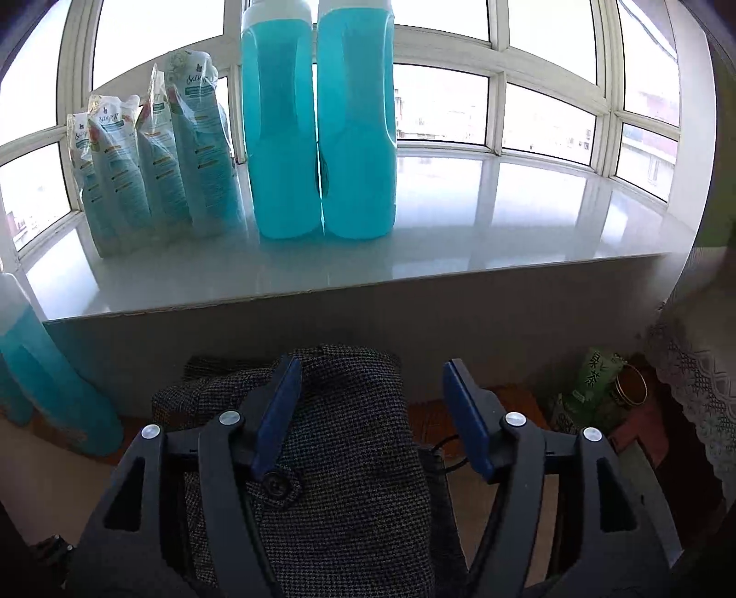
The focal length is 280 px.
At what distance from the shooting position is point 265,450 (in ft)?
0.228

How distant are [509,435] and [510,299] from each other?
0.706 feet

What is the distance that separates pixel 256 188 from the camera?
0.226 meters

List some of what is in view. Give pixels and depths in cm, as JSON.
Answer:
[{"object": "windowsill", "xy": [414, 258], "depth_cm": 24.6}, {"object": "pants", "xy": [350, 460], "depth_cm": 14.8}, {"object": "green tea pack", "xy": [594, 377], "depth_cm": 28.8}]

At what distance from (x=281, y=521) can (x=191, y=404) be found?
10.7cm

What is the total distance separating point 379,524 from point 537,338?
0.907ft

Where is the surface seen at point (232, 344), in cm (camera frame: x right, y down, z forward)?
(-11.8, 4.6, 22.6)

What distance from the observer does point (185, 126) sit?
20.7 cm

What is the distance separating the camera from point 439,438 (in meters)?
0.298

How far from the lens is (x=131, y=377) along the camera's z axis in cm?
22.0

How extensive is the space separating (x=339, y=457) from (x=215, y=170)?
0.971ft

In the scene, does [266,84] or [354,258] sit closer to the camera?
[266,84]

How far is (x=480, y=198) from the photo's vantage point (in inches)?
15.85

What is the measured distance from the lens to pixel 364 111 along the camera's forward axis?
175 millimetres

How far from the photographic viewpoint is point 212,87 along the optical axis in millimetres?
230

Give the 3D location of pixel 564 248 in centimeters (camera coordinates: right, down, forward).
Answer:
(23.0, -5.1, 27.2)

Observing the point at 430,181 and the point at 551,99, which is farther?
the point at 551,99

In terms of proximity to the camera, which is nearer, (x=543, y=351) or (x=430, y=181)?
(x=543, y=351)
